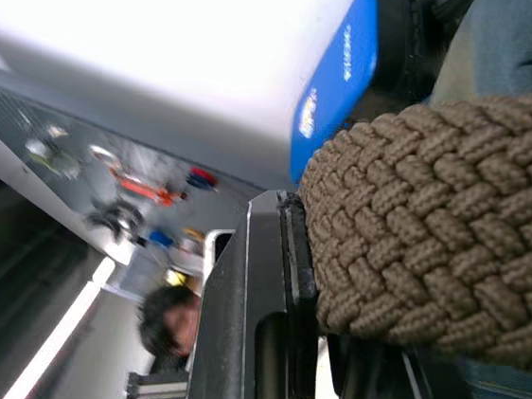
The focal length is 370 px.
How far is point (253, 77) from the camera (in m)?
0.823
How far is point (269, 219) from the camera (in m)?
0.072
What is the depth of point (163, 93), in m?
0.926
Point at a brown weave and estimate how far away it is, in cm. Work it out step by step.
Position in the image: (447, 210)
Opposite edges: (443, 105), (443, 351)
Span in the image = 351 - 105 = 246 px
Physical span ≈ 3.9 cm
Depth = focal length * physical span / span in the image = 370 * 3.9 / 246 = 5.9 cm
